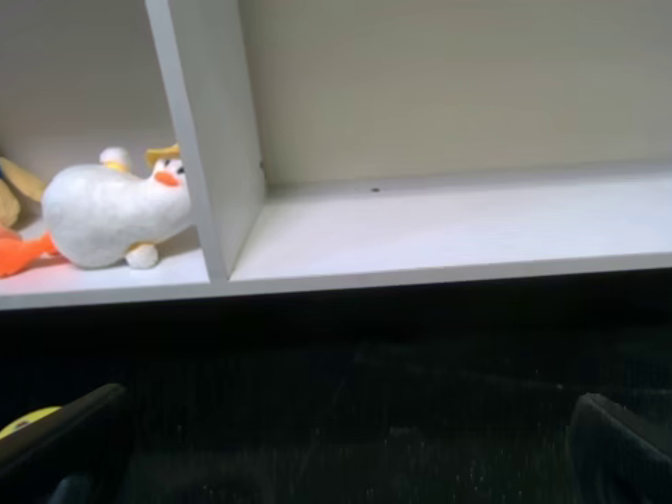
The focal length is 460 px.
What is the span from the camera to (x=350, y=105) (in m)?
0.454

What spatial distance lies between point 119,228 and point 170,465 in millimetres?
161

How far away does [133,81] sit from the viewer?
420 millimetres

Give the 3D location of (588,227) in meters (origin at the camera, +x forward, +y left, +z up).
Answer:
(0.353, -0.199, 0.019)

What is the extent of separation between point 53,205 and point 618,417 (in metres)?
0.354

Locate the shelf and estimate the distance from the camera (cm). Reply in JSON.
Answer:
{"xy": [494, 223], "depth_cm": 37.2}

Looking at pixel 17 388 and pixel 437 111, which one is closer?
pixel 17 388

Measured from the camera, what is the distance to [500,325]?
37.2cm

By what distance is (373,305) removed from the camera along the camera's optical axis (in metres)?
0.411

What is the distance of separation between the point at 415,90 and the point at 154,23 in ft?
0.880

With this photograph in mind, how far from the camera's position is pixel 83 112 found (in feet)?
1.410

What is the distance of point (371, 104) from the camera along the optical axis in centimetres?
45.4

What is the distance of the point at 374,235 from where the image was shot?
368 millimetres

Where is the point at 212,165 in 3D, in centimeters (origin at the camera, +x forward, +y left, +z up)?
(30.4, 8.1, 5.6)

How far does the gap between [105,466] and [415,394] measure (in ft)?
0.850

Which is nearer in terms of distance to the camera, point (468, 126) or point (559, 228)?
point (559, 228)

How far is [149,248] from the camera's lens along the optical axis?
0.339 meters

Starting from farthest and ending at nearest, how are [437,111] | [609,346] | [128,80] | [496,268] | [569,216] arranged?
[437,111] > [128,80] > [569,216] > [609,346] > [496,268]
